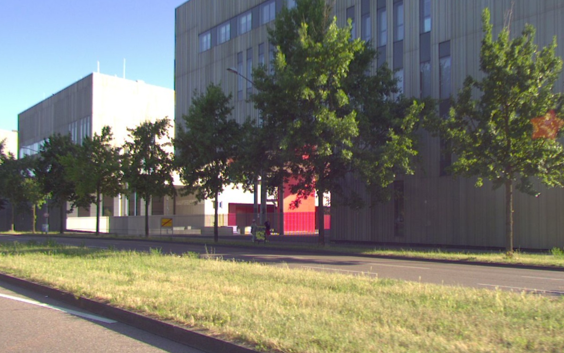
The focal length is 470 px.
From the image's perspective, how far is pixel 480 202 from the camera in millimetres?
25191

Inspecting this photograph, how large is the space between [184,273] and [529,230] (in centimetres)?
1925

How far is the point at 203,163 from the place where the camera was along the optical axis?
2937cm

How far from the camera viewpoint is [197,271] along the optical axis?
11.2 meters

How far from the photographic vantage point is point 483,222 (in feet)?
81.7

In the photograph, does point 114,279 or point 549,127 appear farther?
point 549,127

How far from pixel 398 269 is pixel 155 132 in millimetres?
28079

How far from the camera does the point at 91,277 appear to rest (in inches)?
396

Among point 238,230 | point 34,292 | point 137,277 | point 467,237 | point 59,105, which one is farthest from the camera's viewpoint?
point 59,105

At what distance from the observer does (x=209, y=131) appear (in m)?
30.6

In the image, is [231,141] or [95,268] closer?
[95,268]

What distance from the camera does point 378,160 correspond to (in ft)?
70.8

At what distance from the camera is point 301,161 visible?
75.9 ft

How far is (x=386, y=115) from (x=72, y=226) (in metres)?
60.1

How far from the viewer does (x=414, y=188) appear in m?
28.3

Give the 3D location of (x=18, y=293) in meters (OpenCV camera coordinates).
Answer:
(-5.13, 2.24, 9.34)

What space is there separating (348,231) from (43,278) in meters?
24.0

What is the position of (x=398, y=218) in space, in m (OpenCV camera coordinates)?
(7.50, 2.59, 29.52)

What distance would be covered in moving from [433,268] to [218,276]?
8.62m

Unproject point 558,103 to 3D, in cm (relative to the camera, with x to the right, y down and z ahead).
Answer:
(1042, -268, 1712)

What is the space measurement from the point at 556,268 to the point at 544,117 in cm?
515

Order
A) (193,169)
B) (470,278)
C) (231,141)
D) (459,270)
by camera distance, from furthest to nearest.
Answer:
(231,141) → (193,169) → (459,270) → (470,278)

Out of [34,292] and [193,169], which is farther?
[193,169]
